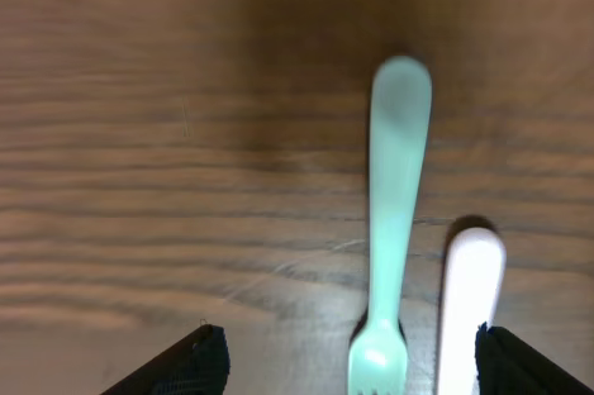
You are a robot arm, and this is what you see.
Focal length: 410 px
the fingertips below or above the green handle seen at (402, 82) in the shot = Below.
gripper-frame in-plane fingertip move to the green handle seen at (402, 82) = Right: 2 centimeters, up: 4 centimeters.
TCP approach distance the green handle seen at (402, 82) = 9 centimeters.
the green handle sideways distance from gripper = Right: 2 centimeters.
